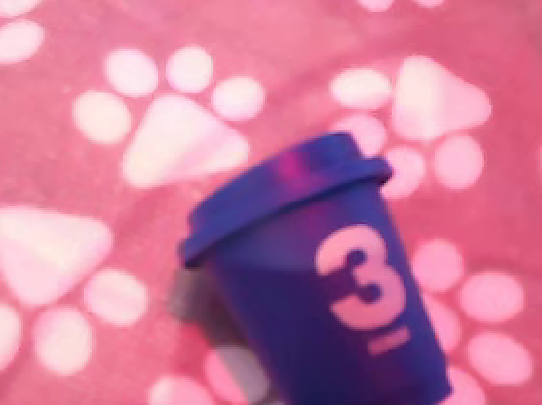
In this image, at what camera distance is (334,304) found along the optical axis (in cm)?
11.8

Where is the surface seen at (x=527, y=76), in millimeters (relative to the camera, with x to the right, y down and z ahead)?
(46, -23, 160)

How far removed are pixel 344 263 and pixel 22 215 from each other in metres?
0.056

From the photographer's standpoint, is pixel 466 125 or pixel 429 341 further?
pixel 466 125

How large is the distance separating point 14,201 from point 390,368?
66 millimetres

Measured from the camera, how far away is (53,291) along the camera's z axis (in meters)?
0.139

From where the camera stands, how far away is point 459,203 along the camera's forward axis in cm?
14.9

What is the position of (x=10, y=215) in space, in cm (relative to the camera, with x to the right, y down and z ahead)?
(-4.1, 0.2, 14.3)

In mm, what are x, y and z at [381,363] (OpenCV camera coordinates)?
(15, 22, 119)

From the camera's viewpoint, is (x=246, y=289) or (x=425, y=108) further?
(x=425, y=108)

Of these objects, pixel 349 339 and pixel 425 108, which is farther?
pixel 425 108

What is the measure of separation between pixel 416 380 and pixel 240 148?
0.052 meters

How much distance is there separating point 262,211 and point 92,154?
43 mm

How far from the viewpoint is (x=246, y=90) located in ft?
0.509

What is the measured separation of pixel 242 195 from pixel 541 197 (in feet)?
0.191

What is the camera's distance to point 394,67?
6.26 inches

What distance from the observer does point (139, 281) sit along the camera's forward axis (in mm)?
140

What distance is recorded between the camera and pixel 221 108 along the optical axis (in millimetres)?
153

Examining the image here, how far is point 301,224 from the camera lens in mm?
118

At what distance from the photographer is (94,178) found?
147 mm

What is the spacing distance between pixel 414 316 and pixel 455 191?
0.034 m
